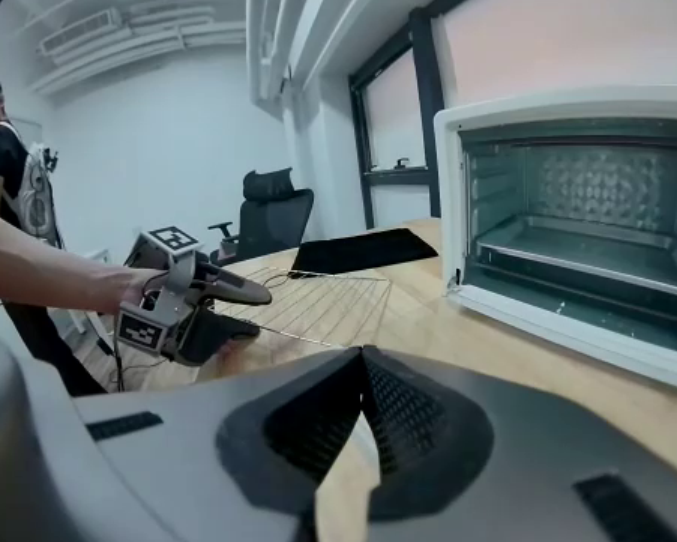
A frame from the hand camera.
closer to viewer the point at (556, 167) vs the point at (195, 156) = The point at (556, 167)
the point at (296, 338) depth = 32.0 centimetres
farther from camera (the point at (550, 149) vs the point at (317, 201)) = The point at (317, 201)
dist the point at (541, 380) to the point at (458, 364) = 8.6 centimetres
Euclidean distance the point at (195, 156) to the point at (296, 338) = 270.5 centimetres
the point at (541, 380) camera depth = 16.2 centimetres
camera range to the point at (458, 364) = 21.8 centimetres
